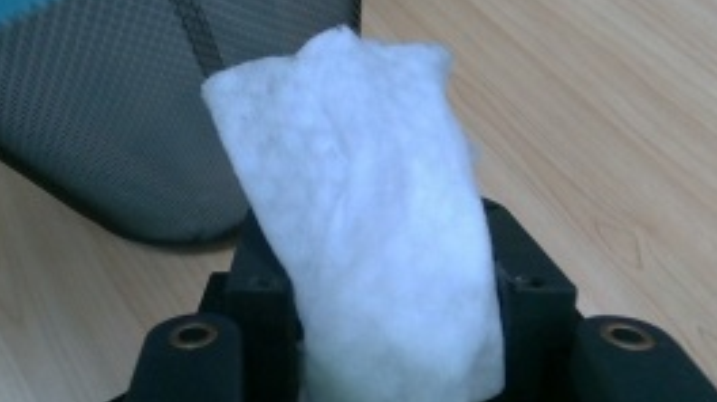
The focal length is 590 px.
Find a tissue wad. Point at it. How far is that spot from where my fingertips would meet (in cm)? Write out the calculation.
Where the fingertips would meet: at (366, 240), depth ≈ 11.2 cm
Tissue wad: at (346, 145), depth ≈ 8.5 cm
Forward = object depth − fingertip depth = 8.5 − 11.2 = -2.7 cm
Right of the fingertips ≈ -0.5 cm
Down from the fingertips ≈ -1.5 cm
Distance = √(forward² + right² + down²) = √((-2.7)² + (-0.5)² + (-1.5)²) = 3.1 cm
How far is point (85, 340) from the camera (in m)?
0.319
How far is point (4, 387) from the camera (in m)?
0.315
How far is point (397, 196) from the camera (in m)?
0.081
